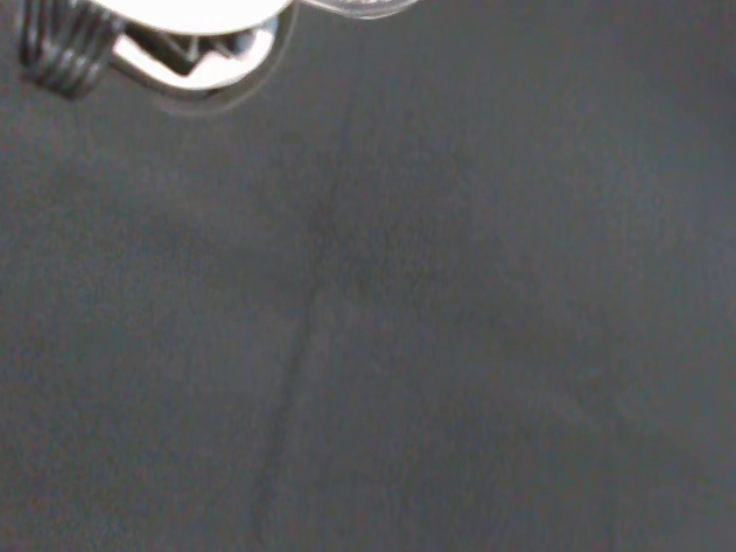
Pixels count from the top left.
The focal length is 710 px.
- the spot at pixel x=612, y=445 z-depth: 0.440 meters
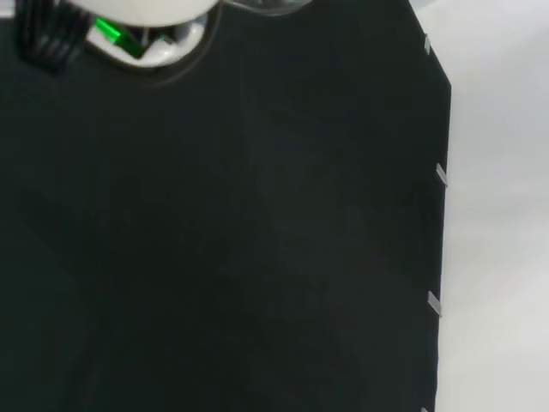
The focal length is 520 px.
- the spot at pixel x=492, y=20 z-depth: 1.035 meters
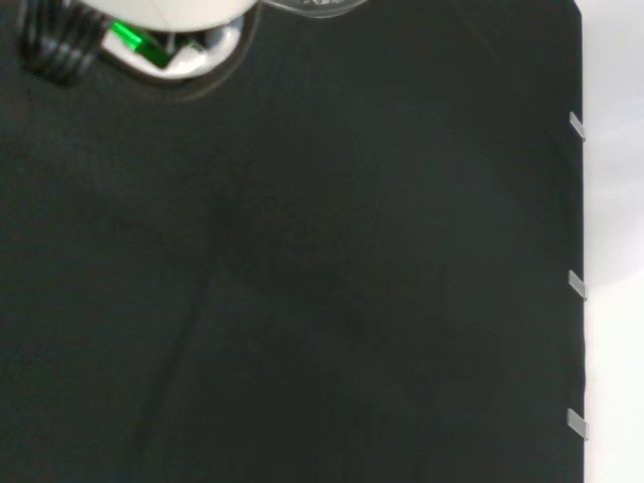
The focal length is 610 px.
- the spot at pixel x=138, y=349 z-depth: 0.310 meters
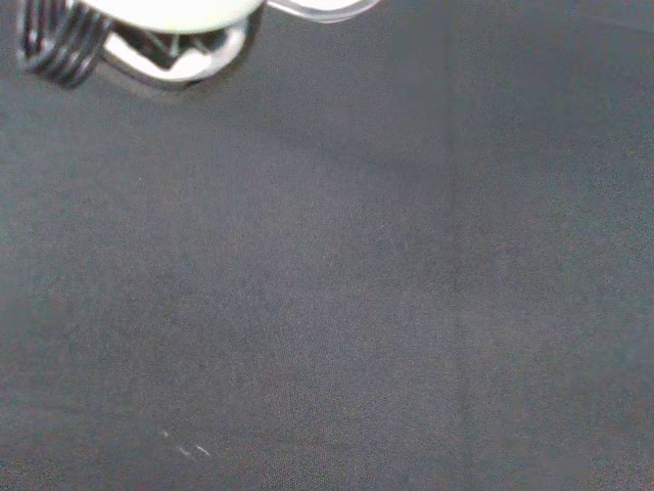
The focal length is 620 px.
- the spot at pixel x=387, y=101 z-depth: 0.365 meters
